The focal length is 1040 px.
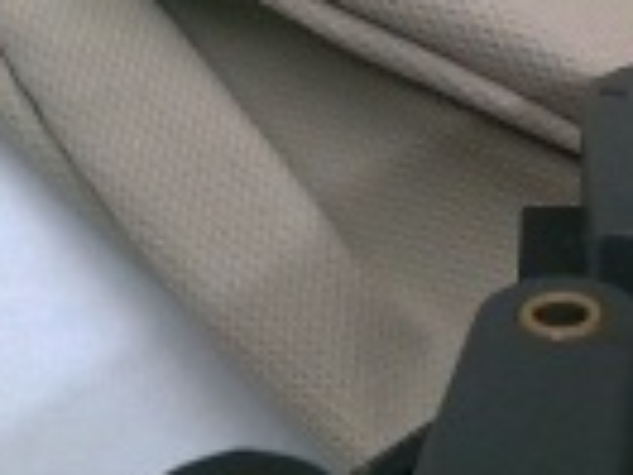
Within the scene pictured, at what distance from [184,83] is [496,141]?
3.6 centimetres

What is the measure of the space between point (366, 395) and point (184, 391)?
0.017 meters

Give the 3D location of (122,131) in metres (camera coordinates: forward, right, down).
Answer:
(0.109, -0.018, -0.011)

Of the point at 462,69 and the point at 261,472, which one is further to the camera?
the point at 462,69

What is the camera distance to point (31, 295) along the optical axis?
121mm

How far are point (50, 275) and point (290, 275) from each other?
0.025 m

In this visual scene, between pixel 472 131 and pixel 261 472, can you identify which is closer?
pixel 261 472

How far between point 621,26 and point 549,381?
0.085m

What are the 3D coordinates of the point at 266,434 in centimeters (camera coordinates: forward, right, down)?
(10.4, -0.4, 1.8)

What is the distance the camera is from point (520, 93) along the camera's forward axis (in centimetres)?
11.8

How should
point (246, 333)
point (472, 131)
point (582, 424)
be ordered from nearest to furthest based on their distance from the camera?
1. point (582, 424)
2. point (246, 333)
3. point (472, 131)

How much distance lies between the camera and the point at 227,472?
0.215 ft

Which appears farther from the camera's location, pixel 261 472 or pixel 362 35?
pixel 362 35

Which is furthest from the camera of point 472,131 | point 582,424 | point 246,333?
point 472,131

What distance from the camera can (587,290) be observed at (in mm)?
73

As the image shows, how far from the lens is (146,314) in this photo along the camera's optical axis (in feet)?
0.350

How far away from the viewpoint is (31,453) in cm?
11.6

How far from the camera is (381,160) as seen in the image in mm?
121

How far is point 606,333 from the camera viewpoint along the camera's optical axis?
0.226 feet

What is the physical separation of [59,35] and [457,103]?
0.044 metres

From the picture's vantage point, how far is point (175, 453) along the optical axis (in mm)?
104

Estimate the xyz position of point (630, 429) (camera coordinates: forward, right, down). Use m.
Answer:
(0.060, 0.018, 0.011)
